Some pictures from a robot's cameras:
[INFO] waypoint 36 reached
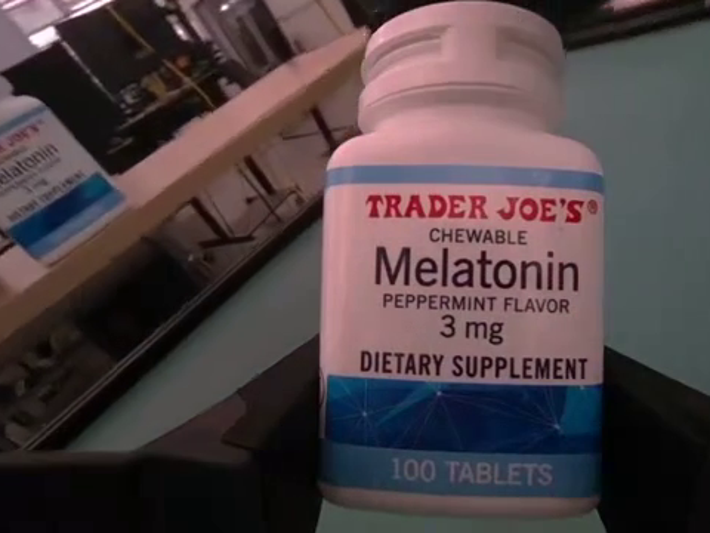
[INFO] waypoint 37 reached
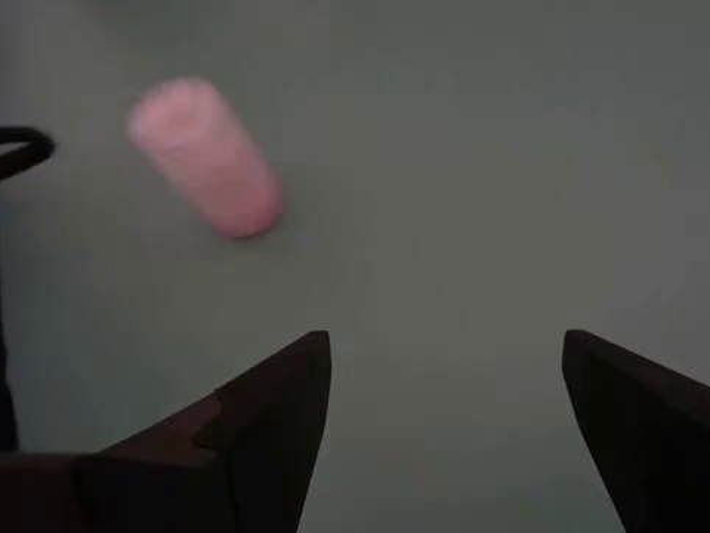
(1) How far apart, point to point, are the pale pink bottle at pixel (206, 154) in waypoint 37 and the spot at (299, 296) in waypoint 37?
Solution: 2.5 inches
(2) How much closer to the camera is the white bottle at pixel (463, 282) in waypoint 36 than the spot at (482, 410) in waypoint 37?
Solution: 3.3 inches
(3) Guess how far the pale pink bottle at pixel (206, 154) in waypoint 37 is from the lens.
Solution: 6.7 inches
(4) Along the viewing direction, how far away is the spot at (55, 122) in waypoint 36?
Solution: 9.1 inches
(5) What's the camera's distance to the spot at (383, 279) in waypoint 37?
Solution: 7.6 inches
